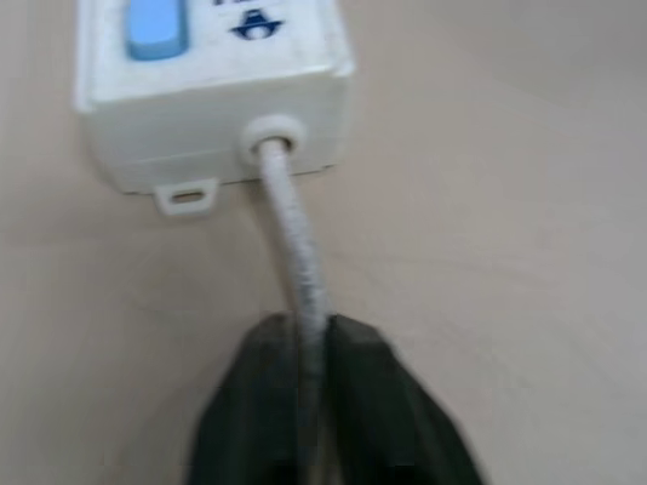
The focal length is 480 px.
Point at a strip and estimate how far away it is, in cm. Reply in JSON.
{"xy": [212, 98], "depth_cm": 10.1}
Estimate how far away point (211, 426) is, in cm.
6.9
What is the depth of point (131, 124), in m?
0.104
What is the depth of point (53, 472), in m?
0.103
